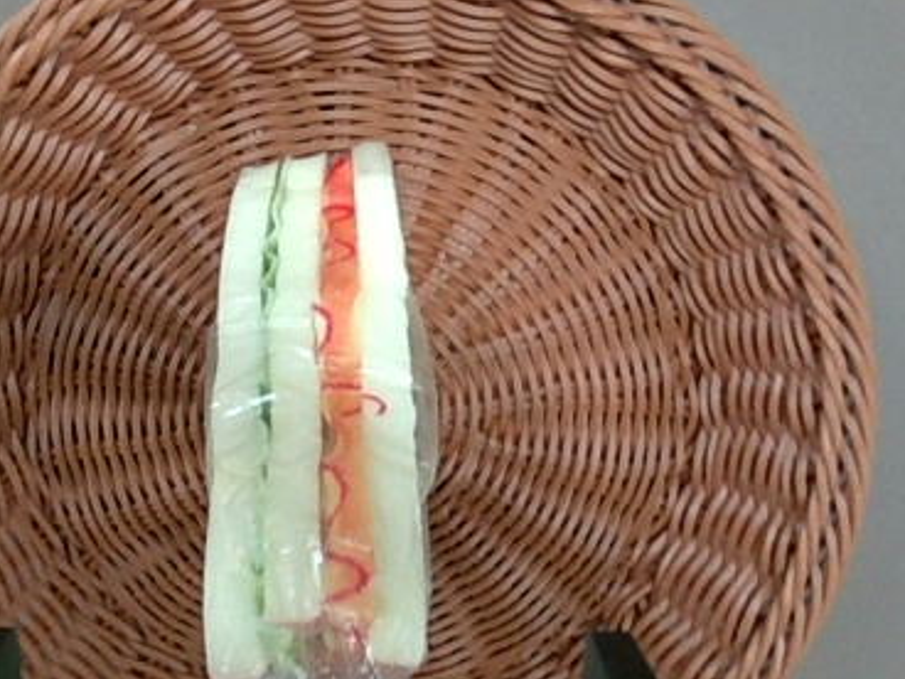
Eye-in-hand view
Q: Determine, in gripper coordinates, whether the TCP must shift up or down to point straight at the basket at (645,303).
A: up
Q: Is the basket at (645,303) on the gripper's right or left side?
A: right
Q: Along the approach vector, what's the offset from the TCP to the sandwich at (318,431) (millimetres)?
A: 55
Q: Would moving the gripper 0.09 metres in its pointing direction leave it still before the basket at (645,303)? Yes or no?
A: Yes.
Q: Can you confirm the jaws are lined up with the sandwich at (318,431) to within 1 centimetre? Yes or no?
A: No.
